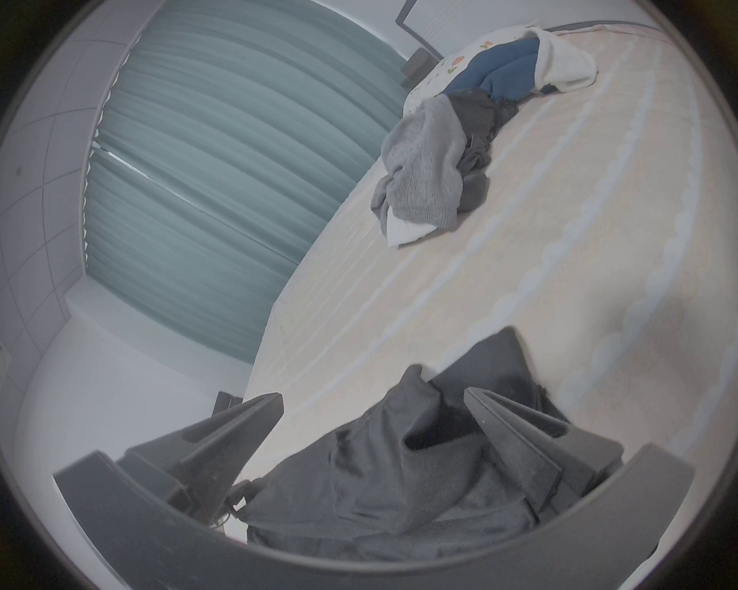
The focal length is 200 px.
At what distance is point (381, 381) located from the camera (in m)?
0.211

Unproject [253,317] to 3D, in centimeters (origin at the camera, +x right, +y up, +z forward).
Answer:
(-114.1, -21.8, 180.8)

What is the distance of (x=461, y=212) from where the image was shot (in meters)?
0.225

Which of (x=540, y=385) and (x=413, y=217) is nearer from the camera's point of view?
(x=540, y=385)

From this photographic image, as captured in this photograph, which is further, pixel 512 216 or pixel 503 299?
pixel 512 216

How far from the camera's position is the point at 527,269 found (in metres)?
0.134

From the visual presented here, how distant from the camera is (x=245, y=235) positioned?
4.324 ft

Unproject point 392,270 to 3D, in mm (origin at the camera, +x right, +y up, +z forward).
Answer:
(36, 38, 300)

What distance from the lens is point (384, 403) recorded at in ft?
0.588

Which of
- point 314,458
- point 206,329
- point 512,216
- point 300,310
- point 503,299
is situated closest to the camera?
point 503,299

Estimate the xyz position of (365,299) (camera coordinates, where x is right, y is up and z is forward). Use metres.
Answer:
(-0.005, -0.007, 0.327)

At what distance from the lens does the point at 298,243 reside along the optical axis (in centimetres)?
143.3

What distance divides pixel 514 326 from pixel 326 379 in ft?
0.915

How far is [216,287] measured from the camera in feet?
5.030

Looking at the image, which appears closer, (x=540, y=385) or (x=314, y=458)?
(x=540, y=385)

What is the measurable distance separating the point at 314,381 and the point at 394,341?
8.00 inches

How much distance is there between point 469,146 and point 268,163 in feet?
4.382

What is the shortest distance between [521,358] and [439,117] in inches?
10.98

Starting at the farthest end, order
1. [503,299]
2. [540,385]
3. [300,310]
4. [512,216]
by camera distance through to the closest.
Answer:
[300,310] > [512,216] > [503,299] > [540,385]

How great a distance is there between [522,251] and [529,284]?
34mm

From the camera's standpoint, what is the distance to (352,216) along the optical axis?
2.369 ft

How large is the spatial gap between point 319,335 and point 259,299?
61.01 inches

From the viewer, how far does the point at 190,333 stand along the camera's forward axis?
5.826 ft
